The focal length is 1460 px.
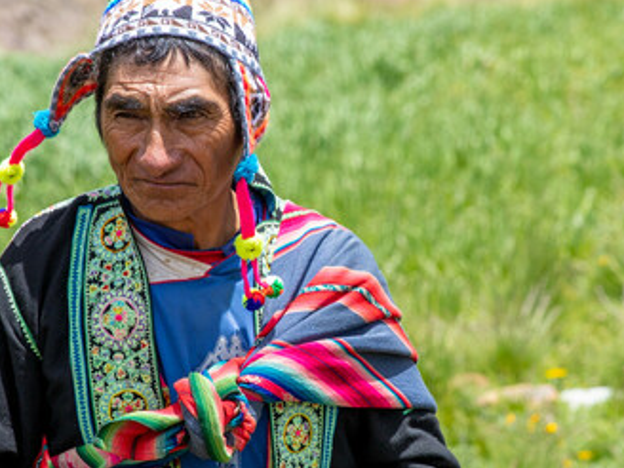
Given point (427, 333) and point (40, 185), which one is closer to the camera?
point (427, 333)

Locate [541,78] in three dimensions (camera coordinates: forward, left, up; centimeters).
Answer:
(1032, -162, 109)

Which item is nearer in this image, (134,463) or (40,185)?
(134,463)

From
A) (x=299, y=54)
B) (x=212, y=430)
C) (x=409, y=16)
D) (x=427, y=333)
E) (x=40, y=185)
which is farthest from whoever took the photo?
(x=409, y=16)

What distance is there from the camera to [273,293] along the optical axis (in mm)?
2105

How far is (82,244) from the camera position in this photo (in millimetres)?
2090

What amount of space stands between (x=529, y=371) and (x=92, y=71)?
3.81m

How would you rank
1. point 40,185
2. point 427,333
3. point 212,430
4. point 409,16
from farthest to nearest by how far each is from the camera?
point 409,16 → point 40,185 → point 427,333 → point 212,430

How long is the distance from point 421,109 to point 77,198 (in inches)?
318

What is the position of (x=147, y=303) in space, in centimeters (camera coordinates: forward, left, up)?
(208, 23, -10)

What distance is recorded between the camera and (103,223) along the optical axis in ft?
6.94

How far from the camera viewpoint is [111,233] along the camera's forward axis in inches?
82.9

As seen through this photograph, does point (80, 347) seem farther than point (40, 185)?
No

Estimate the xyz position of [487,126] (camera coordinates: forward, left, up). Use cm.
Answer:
(906, -109, 66)

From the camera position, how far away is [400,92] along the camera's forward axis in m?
10.8

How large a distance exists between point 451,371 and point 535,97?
4797 millimetres

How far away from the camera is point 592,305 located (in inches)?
253

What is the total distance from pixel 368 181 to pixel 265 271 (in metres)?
5.63

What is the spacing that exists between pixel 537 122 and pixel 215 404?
7.39m

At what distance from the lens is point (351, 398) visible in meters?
2.05

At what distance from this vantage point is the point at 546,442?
4.69m

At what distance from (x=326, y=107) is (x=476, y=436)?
529 cm

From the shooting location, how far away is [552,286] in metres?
6.37
